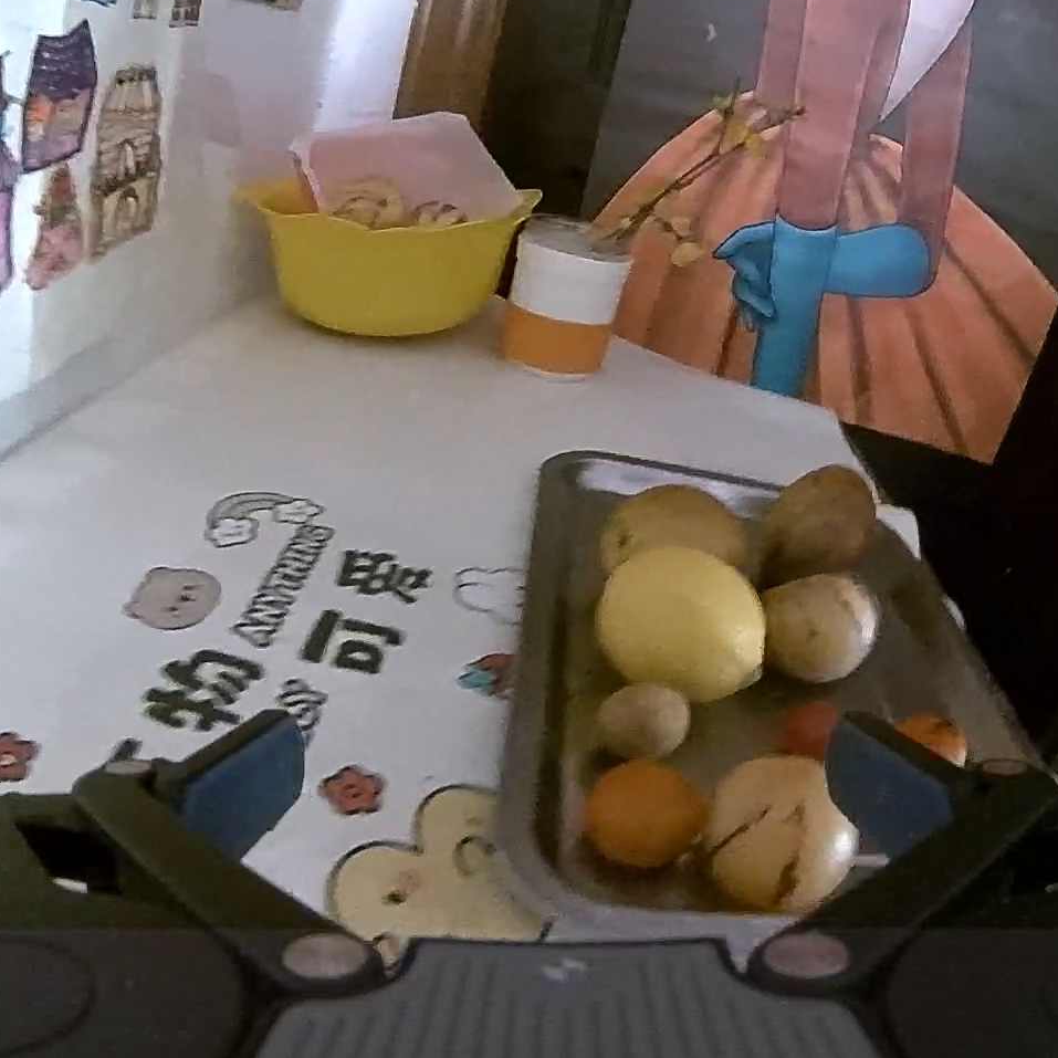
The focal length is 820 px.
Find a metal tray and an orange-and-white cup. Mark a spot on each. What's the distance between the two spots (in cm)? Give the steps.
Metal tray: pixel (923, 662), depth: about 34.8 cm
Orange-and-white cup: pixel (567, 283), depth: about 54.1 cm
Offset in the image plane: about 27.8 cm
Depth offset = 54.1 - 34.8 = 19.3 cm
Total distance = sqrt(offset in the image plane^2 + depth offset^2) = sqrt(27.8^2 + 19.3^2) = 33.8 cm
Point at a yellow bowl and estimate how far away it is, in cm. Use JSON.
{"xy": [352, 279], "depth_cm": 51.0}
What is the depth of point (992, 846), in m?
0.071
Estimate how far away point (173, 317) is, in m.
0.471
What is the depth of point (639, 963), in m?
0.057
